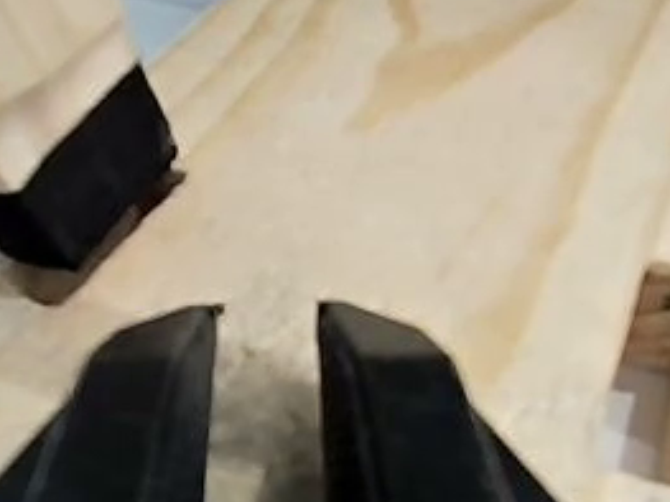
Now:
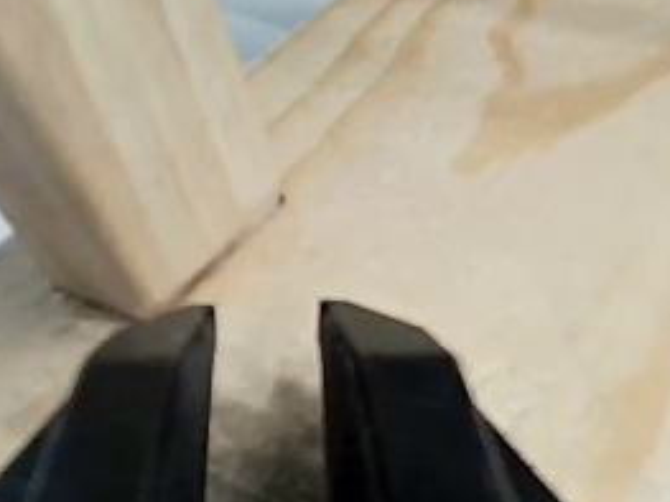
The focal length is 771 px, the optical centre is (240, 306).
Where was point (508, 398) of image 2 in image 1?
hidden
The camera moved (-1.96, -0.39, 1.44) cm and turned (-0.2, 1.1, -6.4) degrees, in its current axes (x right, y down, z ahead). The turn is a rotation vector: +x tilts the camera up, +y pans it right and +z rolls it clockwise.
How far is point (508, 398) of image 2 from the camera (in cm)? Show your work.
In image 1: hidden, so can't triangulate
Depth ≈ 10.3 cm
